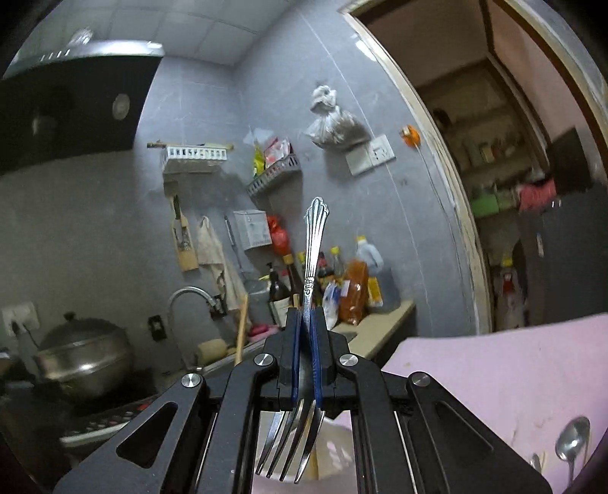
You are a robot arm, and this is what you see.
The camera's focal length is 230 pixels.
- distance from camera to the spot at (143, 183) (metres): 0.70
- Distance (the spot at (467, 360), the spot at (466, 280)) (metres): 0.40
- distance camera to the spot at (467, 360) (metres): 0.28
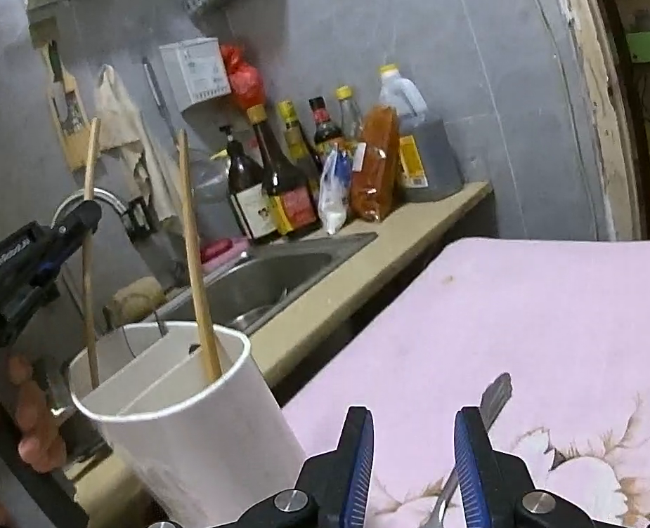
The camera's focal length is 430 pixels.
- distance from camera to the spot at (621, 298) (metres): 0.27
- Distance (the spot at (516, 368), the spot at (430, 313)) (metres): 0.12
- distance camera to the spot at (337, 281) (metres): 0.55
